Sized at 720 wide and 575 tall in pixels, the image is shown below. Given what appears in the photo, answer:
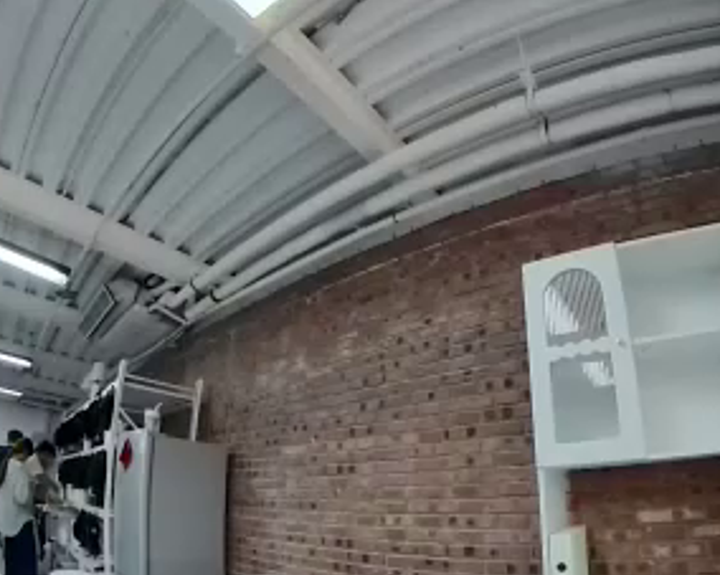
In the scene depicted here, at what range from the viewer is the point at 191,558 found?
2024 mm

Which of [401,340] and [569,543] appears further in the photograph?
[401,340]

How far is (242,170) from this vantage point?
2.563 m

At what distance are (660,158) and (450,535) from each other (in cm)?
189.8

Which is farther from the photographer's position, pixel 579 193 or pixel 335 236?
pixel 335 236

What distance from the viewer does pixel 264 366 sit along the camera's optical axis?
2706 mm

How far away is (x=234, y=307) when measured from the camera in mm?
3416

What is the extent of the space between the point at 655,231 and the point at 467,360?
962mm

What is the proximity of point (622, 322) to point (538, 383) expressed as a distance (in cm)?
30.4

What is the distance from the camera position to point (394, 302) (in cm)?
206.6

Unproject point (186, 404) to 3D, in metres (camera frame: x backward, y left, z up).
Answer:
(-3.223, 1.504, -0.900)

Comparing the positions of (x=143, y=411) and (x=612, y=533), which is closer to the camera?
(x=612, y=533)

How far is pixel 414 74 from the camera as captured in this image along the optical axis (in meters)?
1.829

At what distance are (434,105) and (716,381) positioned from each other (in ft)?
5.857

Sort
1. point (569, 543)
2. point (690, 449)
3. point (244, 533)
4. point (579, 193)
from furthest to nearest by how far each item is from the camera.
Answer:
point (244, 533), point (579, 193), point (569, 543), point (690, 449)

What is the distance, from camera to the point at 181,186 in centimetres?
274.4

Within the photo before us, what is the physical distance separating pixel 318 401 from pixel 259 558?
1.052 metres

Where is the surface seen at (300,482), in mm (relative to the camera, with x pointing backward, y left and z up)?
(-2009, 382, -1047)

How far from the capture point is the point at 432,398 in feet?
5.353

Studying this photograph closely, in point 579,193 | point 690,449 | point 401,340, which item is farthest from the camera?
point 401,340

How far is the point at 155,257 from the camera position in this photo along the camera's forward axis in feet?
10.689

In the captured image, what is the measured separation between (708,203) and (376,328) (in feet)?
5.496

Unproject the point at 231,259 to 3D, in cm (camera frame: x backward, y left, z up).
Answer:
(-260.7, 81.5, 19.0)
